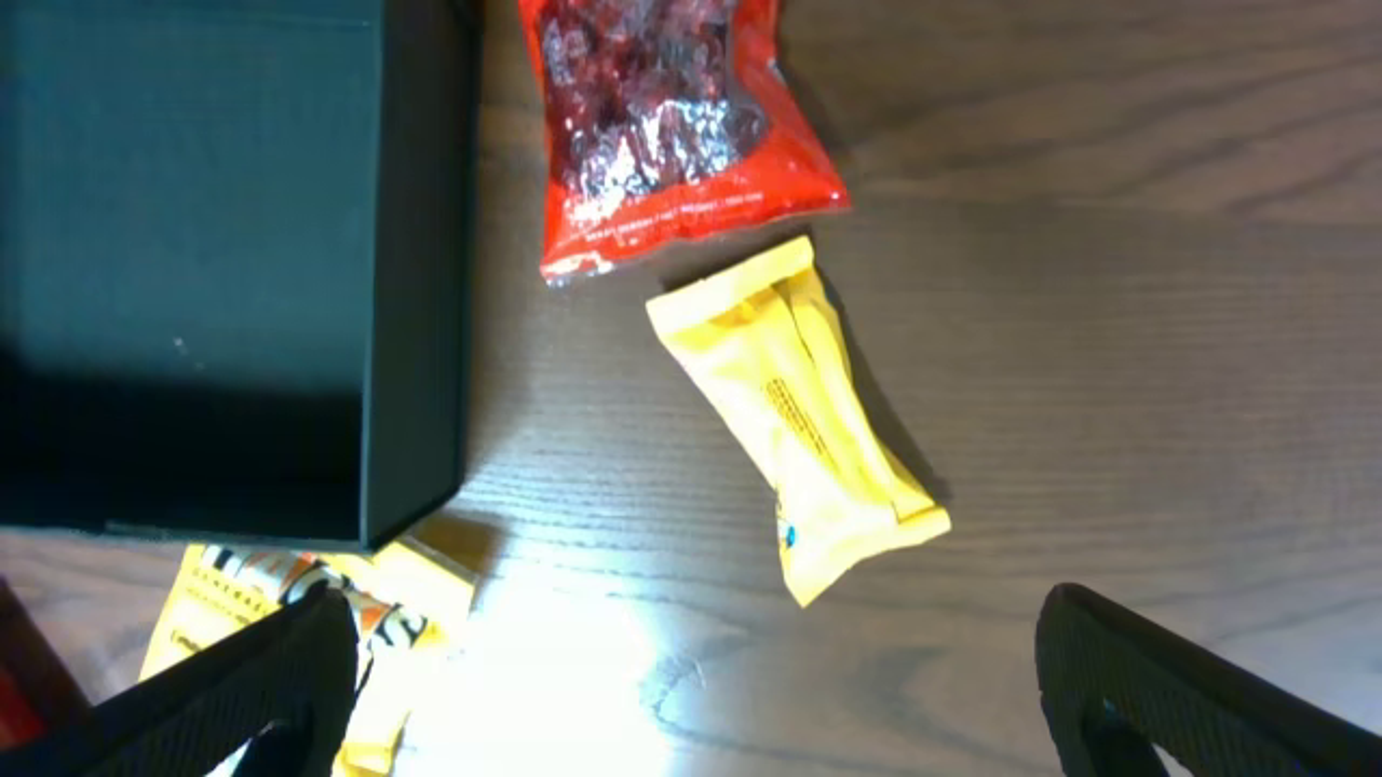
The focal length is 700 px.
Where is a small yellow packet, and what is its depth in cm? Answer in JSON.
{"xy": [746, 324], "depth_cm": 25.1}
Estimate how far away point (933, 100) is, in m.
0.26
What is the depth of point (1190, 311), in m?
0.27
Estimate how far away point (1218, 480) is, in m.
0.28
